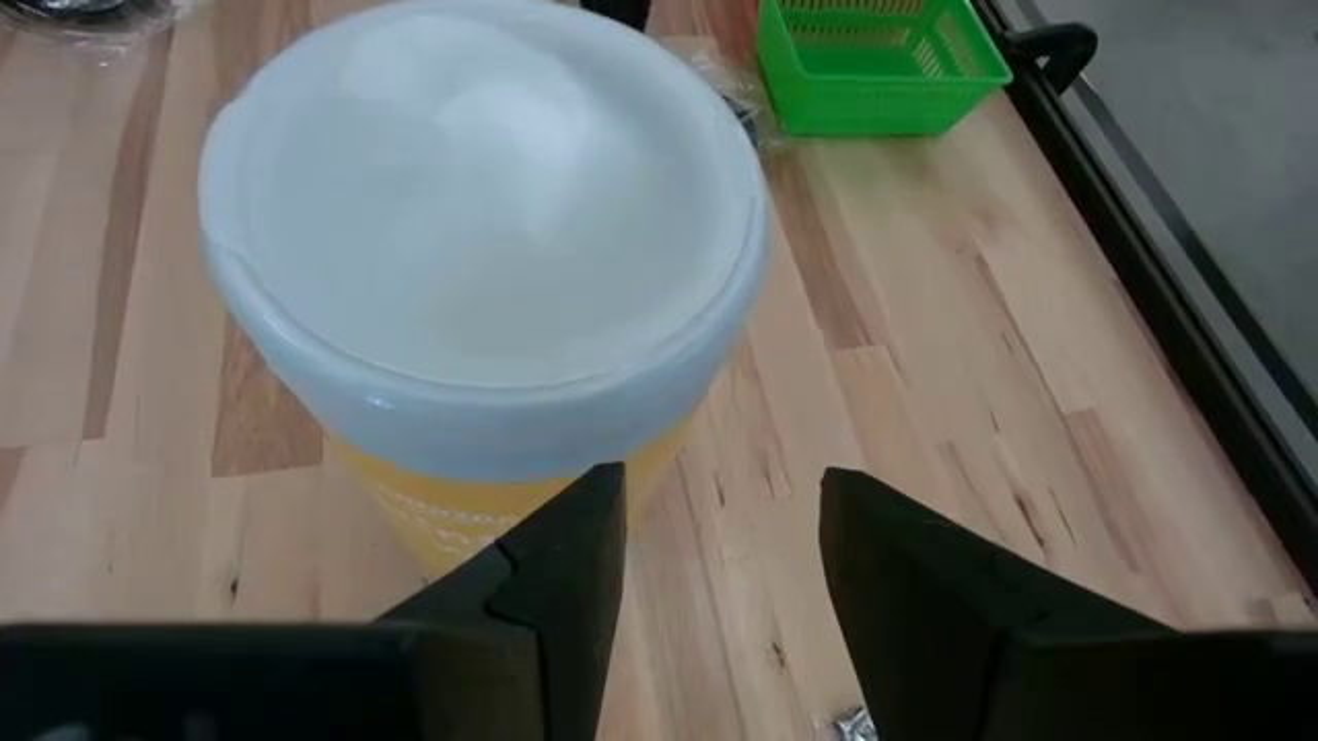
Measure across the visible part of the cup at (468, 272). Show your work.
Real span ≈ 10.3 cm
Endpoints: (303, 400), (710, 88)
Apparent span = √((710 − 303)² + (400 − 88)²) = 513 px
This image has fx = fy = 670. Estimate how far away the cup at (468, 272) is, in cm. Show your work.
Depth = focal length × real span / apparent span = 670 × 10.3 / 513 = 13.5 cm
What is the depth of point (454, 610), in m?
0.060
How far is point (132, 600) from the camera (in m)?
0.267
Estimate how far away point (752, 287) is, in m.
0.129
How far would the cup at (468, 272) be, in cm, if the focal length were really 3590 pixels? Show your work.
Depth = focal length × real span / apparent span = 3590 × 10.3 / 513 = 72.1 cm
